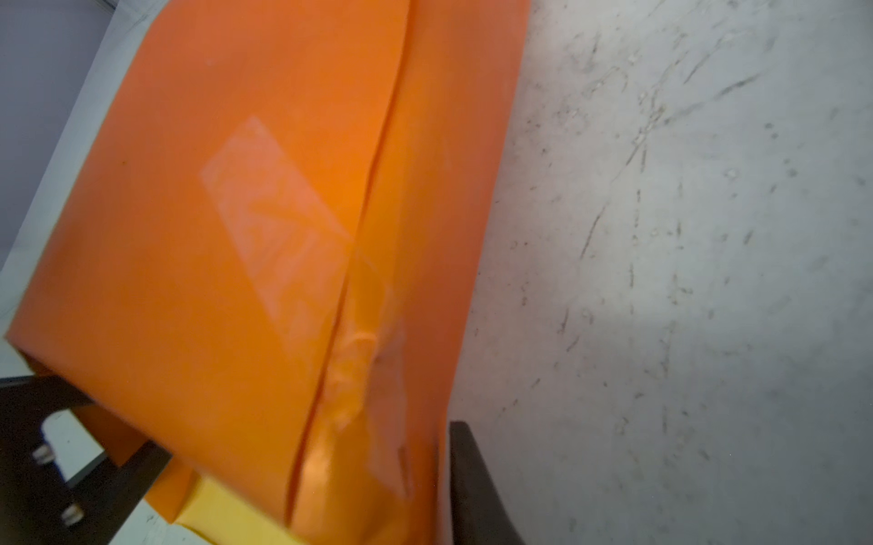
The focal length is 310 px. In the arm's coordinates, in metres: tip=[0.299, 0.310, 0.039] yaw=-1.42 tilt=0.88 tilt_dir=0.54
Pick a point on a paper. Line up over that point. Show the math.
Paper: pixel (189, 260)
Where the gripper would land: (433, 440)
Gap right in the image ~ -0.046 m
Gap up in the image ~ 0.043 m
Image right, in the arm's axes = (cos(yaw), sin(yaw)) = (cos(-1.42), sin(-1.42)) = (0.150, -0.989)
Image up, in the arm's axes = (-sin(yaw), cos(yaw)) = (0.989, 0.150)
Move = gap right * image right + gap up * image up = -0.046 * (0.150, -0.989) + 0.043 * (0.989, 0.150) = (0.036, 0.052) m
Goal = tip + move = (0.299, 0.310) + (0.036, 0.052) = (0.335, 0.362) m
Distance to move = sqrt(0.036**2 + 0.052**2) = 0.063 m
Lined up before the move (within 0.02 m)? 0.063 >= 0.02, so no
